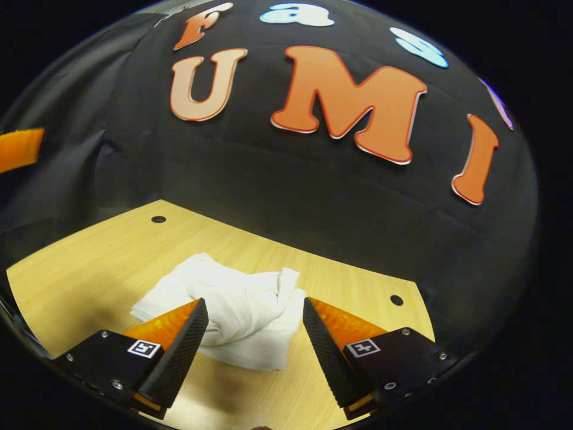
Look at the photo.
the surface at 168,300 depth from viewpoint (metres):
0.249
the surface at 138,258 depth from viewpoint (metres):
0.349
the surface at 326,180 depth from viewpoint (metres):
0.490
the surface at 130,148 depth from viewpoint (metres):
0.551
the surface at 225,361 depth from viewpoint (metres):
0.196
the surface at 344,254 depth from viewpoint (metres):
0.580
